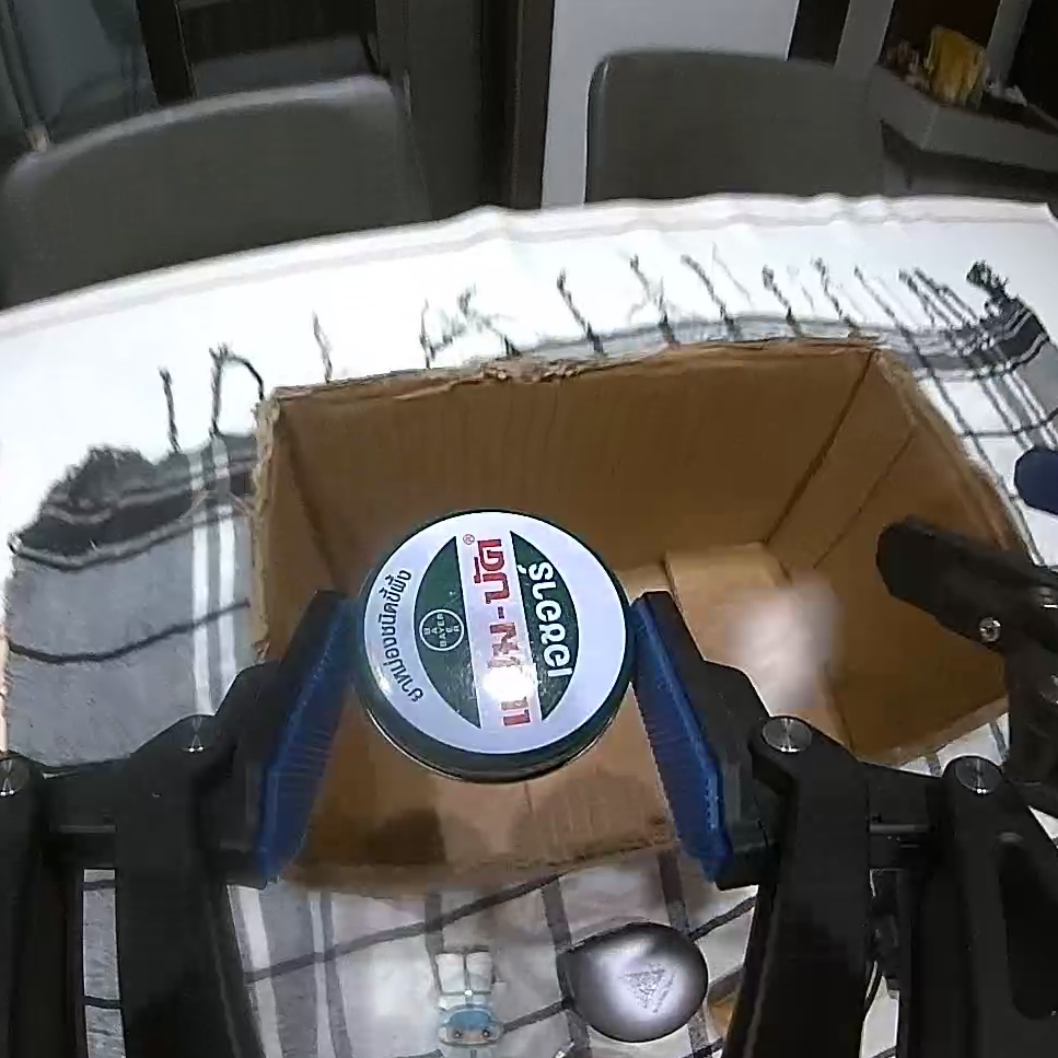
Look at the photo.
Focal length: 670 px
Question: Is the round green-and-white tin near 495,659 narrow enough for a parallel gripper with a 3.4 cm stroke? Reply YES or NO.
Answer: NO

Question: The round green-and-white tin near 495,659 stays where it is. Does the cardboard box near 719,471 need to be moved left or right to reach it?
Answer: left

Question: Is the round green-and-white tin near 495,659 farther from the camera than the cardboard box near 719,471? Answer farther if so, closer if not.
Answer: closer

